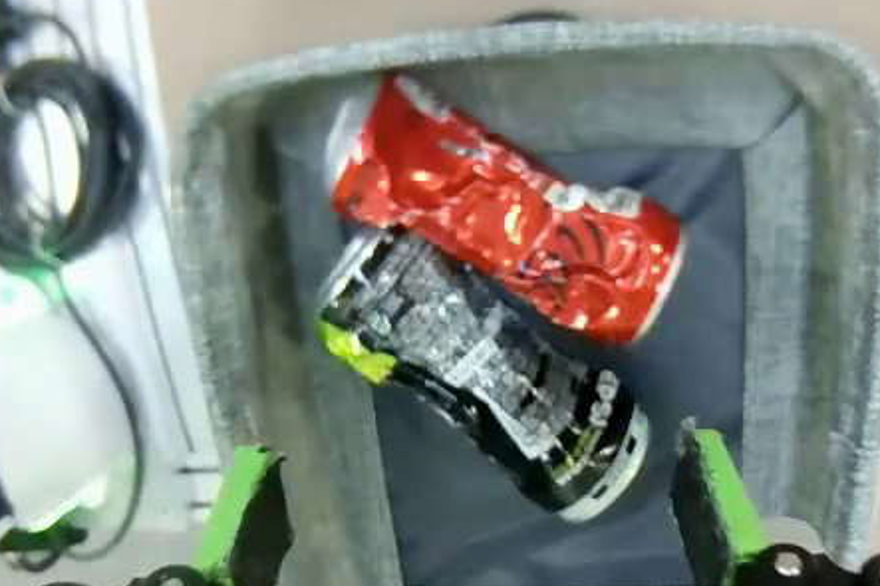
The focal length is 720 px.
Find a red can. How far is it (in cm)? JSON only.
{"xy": [509, 209], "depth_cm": 23.9}
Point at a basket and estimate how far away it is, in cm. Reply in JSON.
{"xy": [845, 197], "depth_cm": 21.5}
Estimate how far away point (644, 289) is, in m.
0.240
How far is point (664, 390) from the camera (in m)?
0.291
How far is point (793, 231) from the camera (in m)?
0.257
